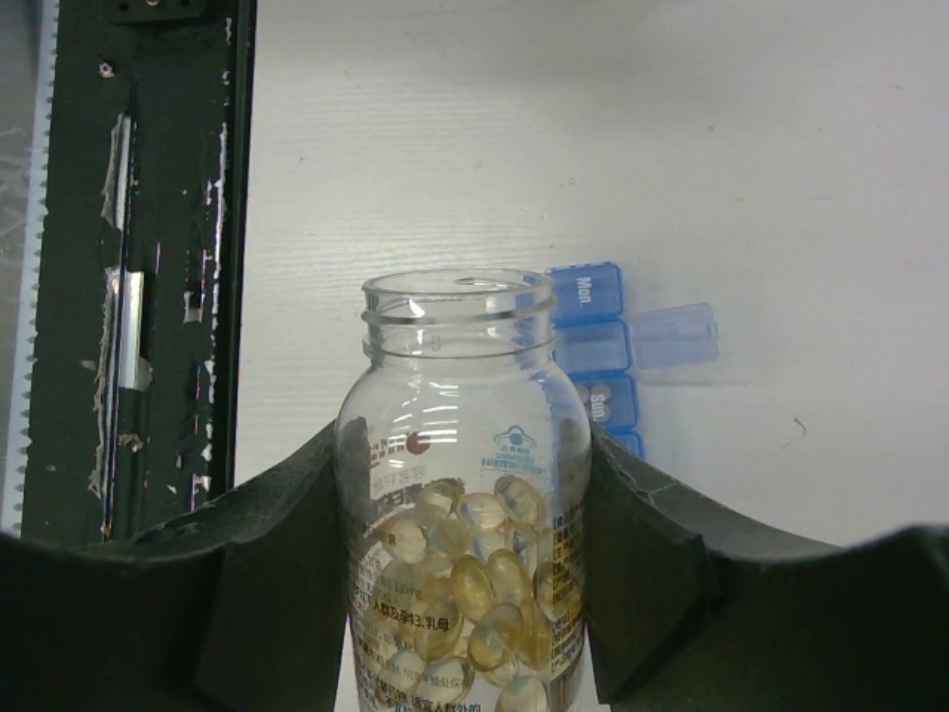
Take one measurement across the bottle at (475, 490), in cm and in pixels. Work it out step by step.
Real span ≈ 4.6 cm
Edges: (338, 490), (584, 490)
Span in the image = 584 - 338 = 246 px
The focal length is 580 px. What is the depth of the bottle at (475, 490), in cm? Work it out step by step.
Distance = focal length * real span / span in the image = 580 * 4.6 / 246 = 10.8 cm
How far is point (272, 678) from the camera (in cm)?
7.9
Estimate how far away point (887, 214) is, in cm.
30.2
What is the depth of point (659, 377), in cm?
30.5
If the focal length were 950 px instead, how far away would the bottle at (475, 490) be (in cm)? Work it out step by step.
Distance = focal length * real span / span in the image = 950 * 4.6 / 246 = 17.8 cm
